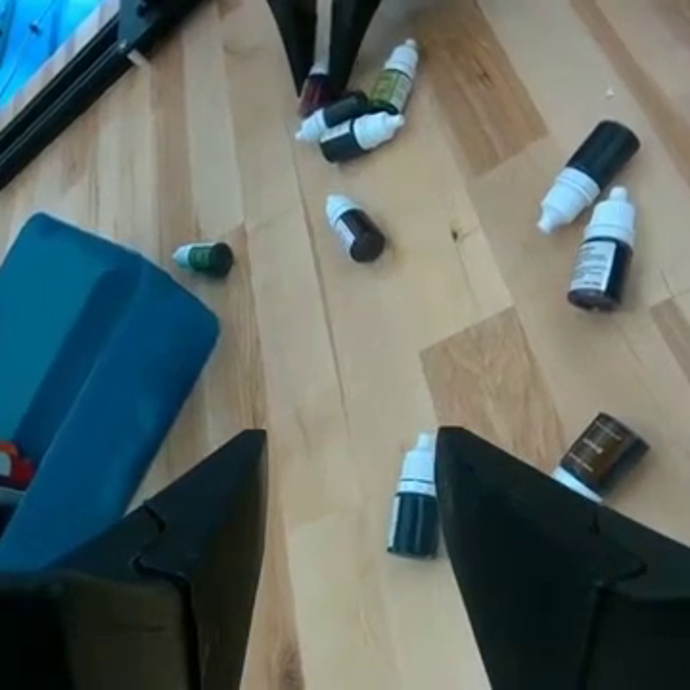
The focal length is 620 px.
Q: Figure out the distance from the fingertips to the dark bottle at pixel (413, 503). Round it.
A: 5 inches
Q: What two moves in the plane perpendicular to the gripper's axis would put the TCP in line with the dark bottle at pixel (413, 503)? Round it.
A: right: 1 inch, then down: 3 inches
